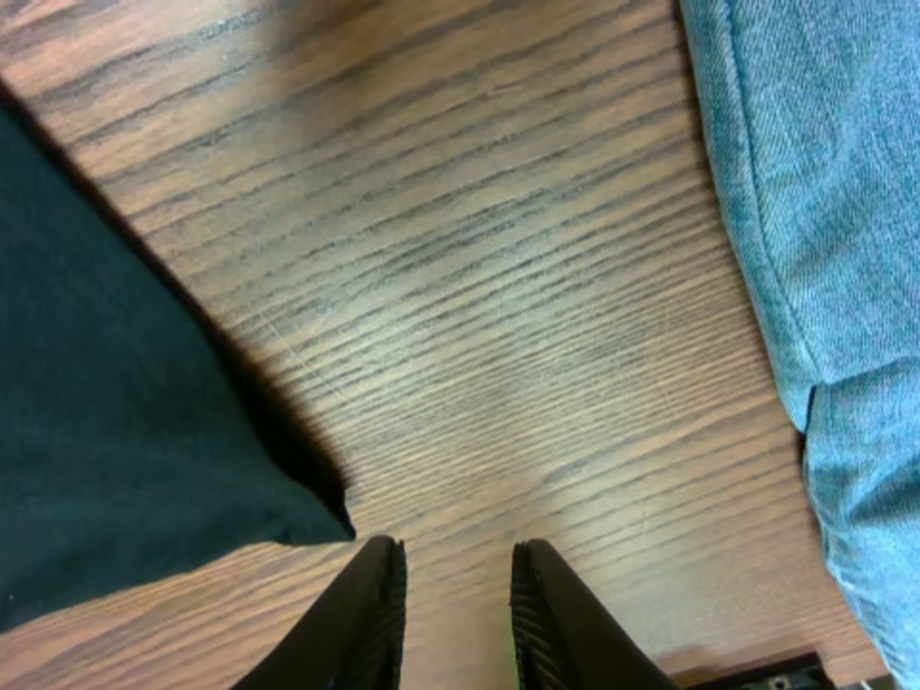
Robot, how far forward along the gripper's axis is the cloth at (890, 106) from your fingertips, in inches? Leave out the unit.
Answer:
2.3
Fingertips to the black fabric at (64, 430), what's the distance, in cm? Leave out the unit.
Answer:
12.8
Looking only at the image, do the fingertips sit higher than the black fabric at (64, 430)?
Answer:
no
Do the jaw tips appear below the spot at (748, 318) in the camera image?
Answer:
yes
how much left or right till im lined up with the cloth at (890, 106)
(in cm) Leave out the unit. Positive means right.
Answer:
8.5
